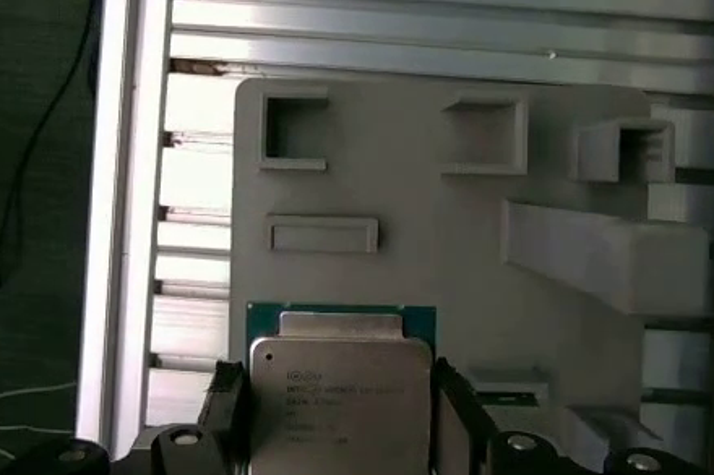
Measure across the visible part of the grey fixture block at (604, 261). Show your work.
Physical span ≈ 2.7 cm
Opposite edges: (600, 298), (610, 216)
Span in the image = √((610 − 600)² + (298 − 216)²) = 83 px
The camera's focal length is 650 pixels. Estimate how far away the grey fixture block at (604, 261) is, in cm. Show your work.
Distance = focal length × physical span / span in the image = 650 × 2.7 / 83 = 21.1 cm
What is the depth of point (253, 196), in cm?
33.6
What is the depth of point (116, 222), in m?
0.344
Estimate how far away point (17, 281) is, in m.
1.190
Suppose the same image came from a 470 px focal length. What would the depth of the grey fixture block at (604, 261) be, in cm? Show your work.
Distance = focal length × physical span / span in the image = 470 × 2.7 / 83 = 15.3 cm
